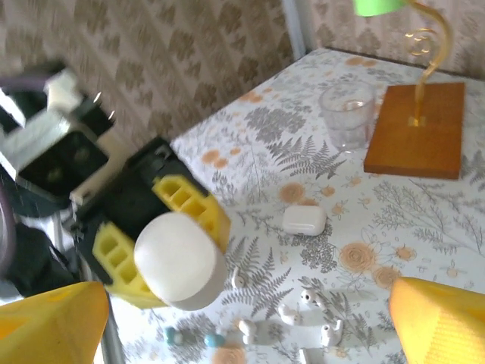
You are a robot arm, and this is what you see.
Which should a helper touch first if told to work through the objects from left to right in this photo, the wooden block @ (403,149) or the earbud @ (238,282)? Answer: the earbud
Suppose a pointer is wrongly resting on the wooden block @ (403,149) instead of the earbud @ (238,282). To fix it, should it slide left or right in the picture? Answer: left
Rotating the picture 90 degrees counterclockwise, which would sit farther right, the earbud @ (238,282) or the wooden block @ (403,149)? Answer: the earbud
